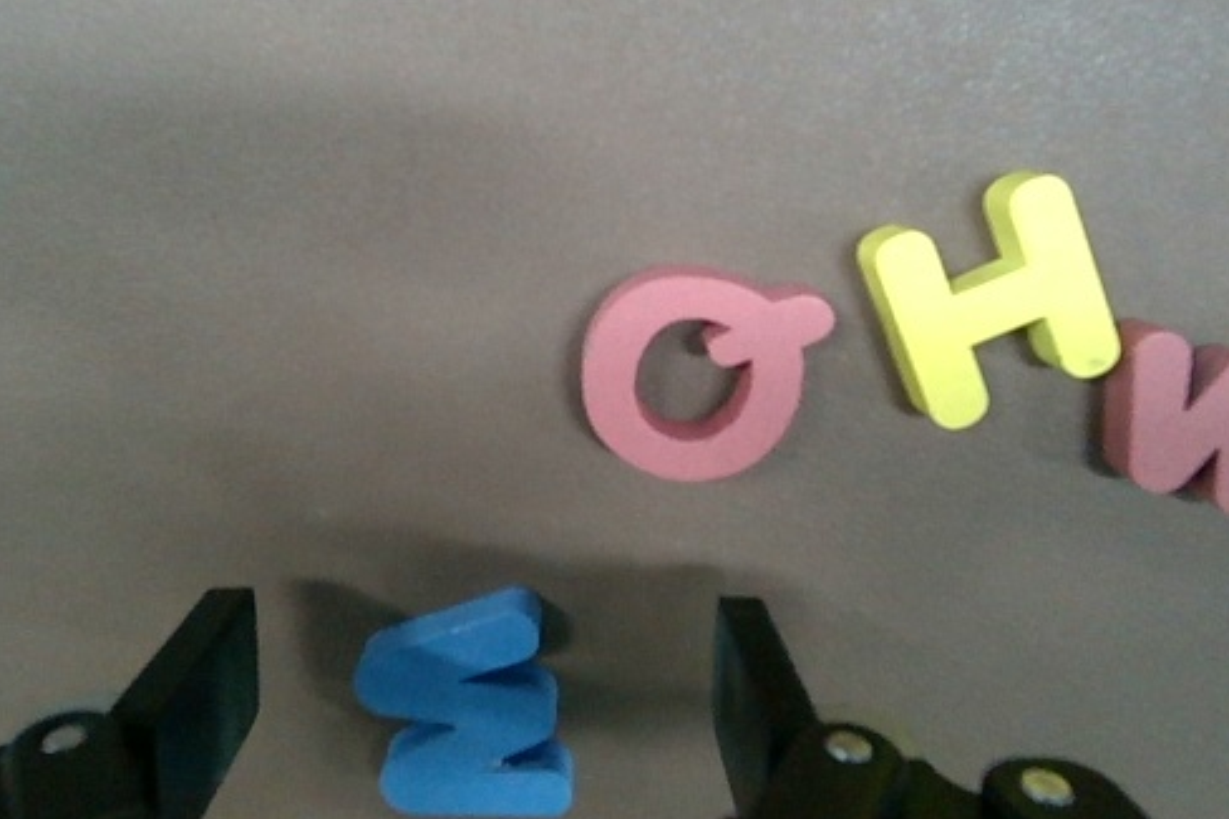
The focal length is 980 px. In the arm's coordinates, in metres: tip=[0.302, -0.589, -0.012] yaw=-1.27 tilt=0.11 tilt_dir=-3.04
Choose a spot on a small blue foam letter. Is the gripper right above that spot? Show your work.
Small blue foam letter: pixel (469, 709)
Where the gripper would land: (485, 659)
Offset right in the image ≈ -0.002 m
Offset up in the image ≈ -0.003 m
Image right, in the arm's axes = (cos(yaw), sin(yaw)) = (cos(-1.27), sin(-1.27)) = (0.296, -0.955)
Image up, in the arm's axes = (-sin(yaw), cos(yaw)) = (0.955, 0.296)
Move = offset right · image right + offset up · image up = -0.002 · (0.296, -0.955) + (-0.003) · (0.955, 0.296) = (-0.003, 0.001) m
Target = tip + move = (0.302, -0.589) + (-0.003, 0.001) = (0.299, -0.588) m
Length of the move = √((-0.003)² + 0.001²) = 0.003 m
Lined up (within 0.02 m)? 0.003 < 0.02, so yes
